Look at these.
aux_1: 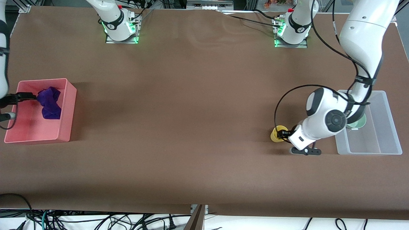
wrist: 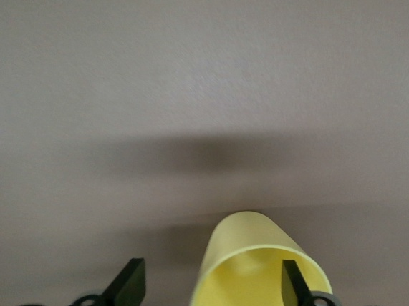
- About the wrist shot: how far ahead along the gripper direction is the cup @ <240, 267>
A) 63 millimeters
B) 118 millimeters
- A) 63 millimeters
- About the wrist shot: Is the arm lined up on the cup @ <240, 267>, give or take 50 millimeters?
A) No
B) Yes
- B) Yes
